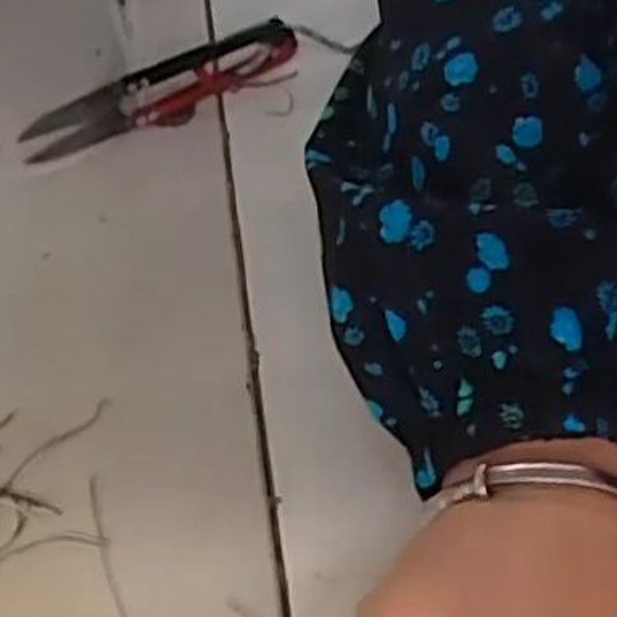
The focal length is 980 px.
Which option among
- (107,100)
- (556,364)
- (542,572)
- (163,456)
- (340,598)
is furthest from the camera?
(107,100)

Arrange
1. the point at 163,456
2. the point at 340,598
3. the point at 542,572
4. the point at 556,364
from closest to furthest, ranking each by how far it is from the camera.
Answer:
the point at 542,572, the point at 556,364, the point at 340,598, the point at 163,456

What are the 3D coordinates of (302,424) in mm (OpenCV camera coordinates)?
(-2, 36, 301)

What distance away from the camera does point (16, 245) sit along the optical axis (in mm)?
333

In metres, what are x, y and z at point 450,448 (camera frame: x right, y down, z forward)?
(0.035, 0.034, 0.237)

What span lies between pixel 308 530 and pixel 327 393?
4.2 cm

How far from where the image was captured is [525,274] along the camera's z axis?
0.770 feet

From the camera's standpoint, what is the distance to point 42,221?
34.2cm

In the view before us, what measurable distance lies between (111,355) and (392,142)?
112mm

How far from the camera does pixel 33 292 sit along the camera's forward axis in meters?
0.328

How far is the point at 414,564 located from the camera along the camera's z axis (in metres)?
0.210

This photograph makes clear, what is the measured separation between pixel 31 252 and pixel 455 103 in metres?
0.149

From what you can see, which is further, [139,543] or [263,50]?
[263,50]

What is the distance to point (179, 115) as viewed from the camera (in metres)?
0.370

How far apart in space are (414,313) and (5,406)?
5.44 inches

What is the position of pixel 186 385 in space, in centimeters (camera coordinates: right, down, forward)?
(-3.9, 2.5, 31.5)

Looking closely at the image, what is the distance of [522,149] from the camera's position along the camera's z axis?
27.2cm

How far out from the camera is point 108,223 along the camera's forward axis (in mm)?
349

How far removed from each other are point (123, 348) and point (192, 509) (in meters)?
0.059

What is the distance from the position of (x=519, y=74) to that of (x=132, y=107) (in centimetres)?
14.7

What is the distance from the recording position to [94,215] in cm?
35.0

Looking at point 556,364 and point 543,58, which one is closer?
point 556,364
